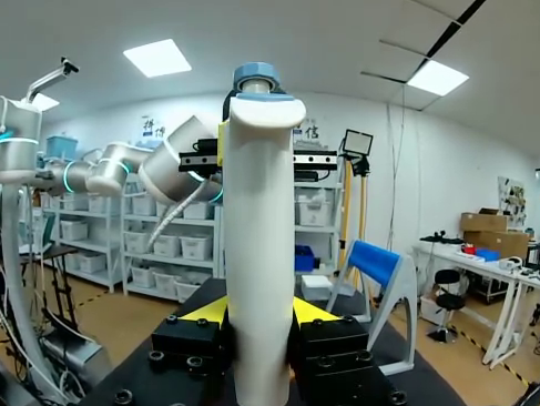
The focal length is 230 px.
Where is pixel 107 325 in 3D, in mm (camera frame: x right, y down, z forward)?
(-1445, 1074, 1490)

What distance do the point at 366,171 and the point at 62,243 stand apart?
4074 millimetres

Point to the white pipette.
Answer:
(260, 254)

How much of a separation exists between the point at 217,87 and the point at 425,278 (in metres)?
3.743

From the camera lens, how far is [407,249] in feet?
8.711

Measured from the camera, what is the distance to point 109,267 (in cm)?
221.4

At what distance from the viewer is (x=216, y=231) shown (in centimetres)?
221.1

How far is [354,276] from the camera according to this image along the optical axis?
2.251 metres

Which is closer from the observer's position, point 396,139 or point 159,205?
point 159,205

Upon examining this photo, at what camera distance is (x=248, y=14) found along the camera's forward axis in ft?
4.743

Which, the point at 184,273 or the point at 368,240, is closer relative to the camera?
the point at 184,273

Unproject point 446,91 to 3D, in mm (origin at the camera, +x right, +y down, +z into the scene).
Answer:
(2147, -1380, 1998)

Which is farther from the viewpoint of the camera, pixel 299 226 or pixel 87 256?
pixel 87 256

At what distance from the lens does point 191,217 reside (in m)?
2.292

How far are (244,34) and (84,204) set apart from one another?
292.2 cm

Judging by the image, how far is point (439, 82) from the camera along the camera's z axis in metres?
1.877

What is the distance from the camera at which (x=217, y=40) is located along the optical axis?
70.40 inches

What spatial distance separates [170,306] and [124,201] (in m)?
1.276
